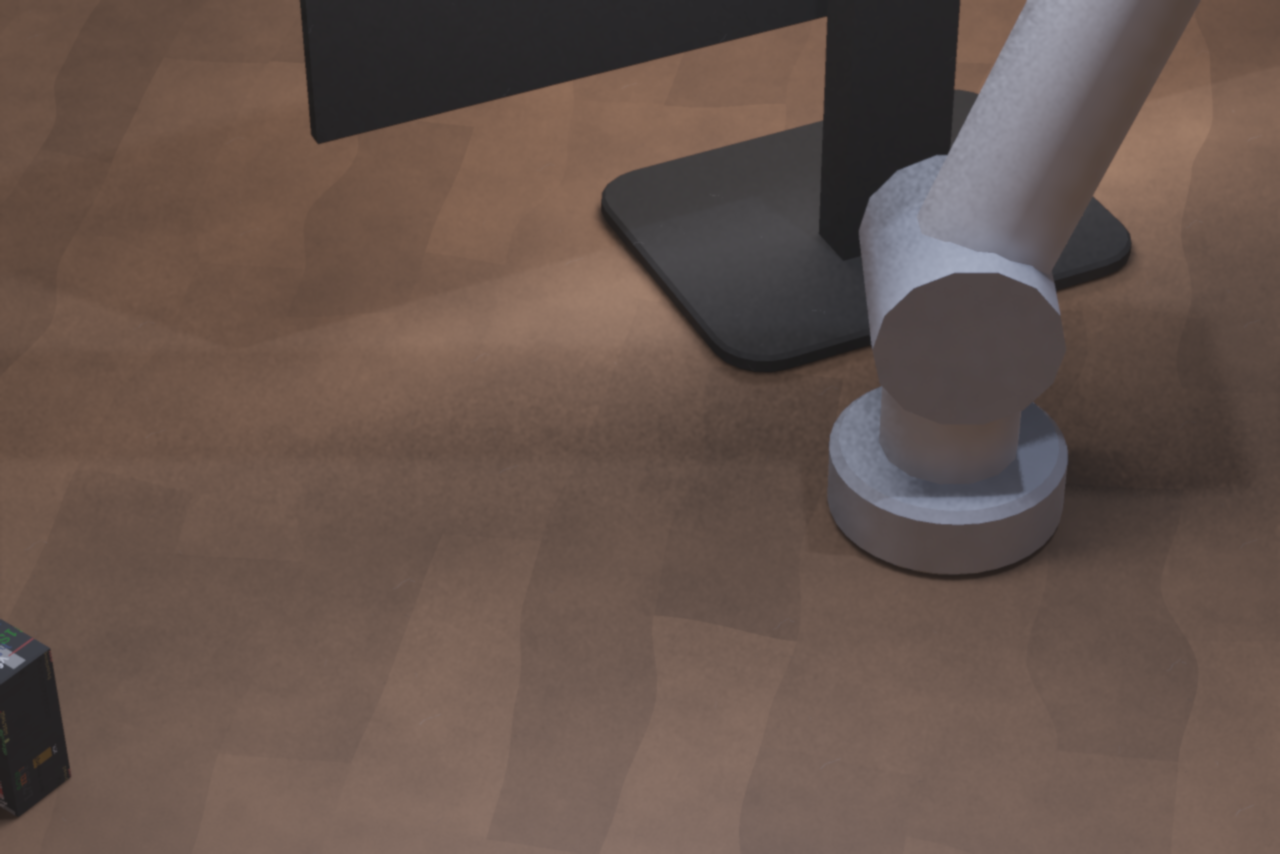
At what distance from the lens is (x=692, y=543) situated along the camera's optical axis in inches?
51.77

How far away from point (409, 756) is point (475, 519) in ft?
0.481

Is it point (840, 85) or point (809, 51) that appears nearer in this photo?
point (840, 85)

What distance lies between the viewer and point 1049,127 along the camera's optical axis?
1.183 meters

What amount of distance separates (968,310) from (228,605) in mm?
331

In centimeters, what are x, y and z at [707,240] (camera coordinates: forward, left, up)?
(147.5, -3.2, 8.9)

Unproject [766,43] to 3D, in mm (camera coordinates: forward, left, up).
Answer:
(1637, -67, 203)

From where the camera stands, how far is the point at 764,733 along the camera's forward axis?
4.013 ft

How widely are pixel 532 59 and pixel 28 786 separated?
0.389 m

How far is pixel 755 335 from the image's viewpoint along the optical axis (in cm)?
141.5

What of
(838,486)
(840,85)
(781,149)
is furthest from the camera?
(781,149)

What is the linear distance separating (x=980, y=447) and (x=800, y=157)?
295 millimetres

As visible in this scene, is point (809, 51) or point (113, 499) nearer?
point (113, 499)

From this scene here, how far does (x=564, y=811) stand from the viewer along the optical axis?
1.190m

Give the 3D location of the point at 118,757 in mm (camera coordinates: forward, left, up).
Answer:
(1214, 205, -130)

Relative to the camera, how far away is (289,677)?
1250 millimetres

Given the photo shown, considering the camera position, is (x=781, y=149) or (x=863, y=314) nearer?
(x=863, y=314)

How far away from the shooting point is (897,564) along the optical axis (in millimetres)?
1297

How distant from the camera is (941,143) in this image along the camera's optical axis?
144.6 cm

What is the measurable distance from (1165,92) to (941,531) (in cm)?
41.1

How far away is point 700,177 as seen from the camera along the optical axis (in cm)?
151.8

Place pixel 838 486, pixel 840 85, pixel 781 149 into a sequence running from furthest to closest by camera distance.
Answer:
1. pixel 781 149
2. pixel 840 85
3. pixel 838 486

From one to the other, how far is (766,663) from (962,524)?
0.332 ft
